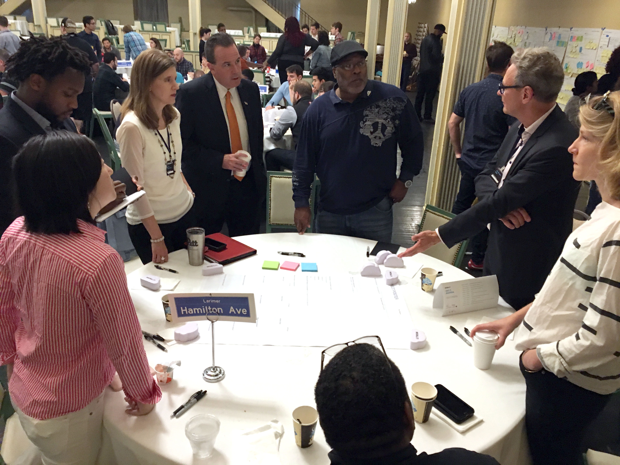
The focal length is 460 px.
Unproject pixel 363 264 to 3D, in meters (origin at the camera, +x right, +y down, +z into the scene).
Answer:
(0.25, 0.15, 2.15)

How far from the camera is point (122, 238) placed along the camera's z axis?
343 centimetres

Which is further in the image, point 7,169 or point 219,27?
point 219,27

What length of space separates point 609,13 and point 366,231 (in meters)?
4.72

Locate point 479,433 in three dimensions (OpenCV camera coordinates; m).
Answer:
(0.45, 0.54, 1.23)

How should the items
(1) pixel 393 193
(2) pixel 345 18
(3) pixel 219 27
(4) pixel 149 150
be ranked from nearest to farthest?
(4) pixel 149 150, (1) pixel 393 193, (3) pixel 219 27, (2) pixel 345 18

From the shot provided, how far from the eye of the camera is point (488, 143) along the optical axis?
3457 millimetres

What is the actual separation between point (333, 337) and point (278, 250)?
763 millimetres

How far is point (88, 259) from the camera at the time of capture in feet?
3.65

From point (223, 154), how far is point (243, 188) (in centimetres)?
28

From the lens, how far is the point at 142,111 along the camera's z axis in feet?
6.73

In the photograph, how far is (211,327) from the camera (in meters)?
1.56

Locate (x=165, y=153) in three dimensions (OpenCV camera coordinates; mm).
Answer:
(-680, -371, 2164)

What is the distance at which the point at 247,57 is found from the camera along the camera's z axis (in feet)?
29.9

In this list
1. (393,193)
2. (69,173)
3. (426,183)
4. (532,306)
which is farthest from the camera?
(426,183)

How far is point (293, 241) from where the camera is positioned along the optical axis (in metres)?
2.40

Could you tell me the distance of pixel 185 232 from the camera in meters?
2.41

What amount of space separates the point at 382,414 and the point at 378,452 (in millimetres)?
70

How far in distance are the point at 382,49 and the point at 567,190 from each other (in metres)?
14.0

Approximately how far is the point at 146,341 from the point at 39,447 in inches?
16.6

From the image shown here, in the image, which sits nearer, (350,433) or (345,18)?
(350,433)

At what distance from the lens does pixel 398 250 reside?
2273 millimetres

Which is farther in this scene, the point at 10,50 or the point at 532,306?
the point at 10,50
